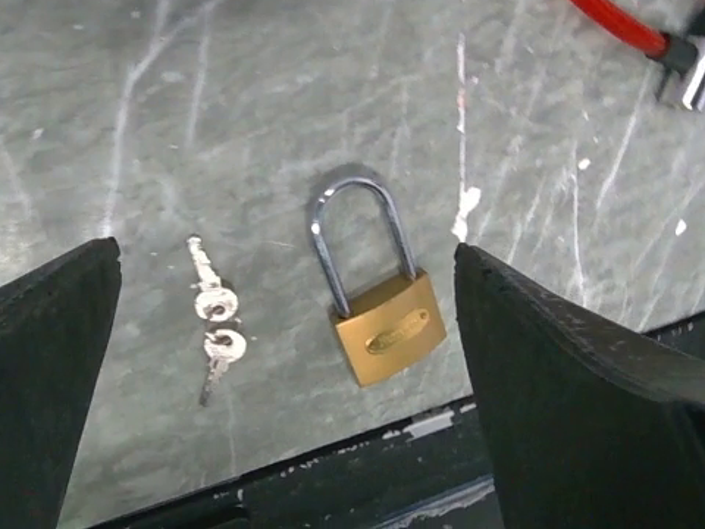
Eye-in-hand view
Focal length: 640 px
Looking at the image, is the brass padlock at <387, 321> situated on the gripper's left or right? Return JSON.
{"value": "right"}
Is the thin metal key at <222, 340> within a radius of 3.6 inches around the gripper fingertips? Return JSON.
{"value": false}
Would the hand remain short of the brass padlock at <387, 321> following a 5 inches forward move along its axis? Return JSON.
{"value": false}
